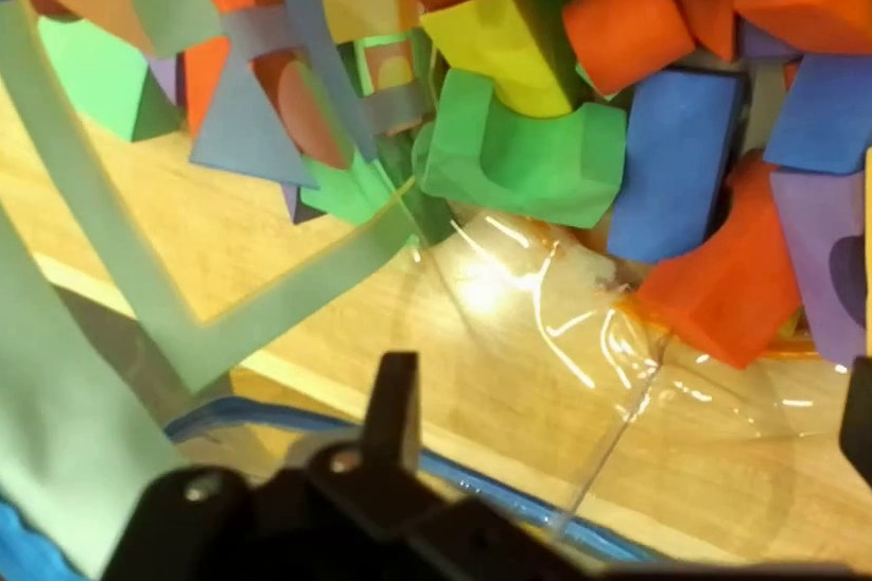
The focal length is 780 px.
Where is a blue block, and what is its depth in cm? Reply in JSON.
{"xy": [837, 120], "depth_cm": 24.6}
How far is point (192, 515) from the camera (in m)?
0.100
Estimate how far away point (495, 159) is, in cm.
31.0
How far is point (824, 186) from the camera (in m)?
0.250
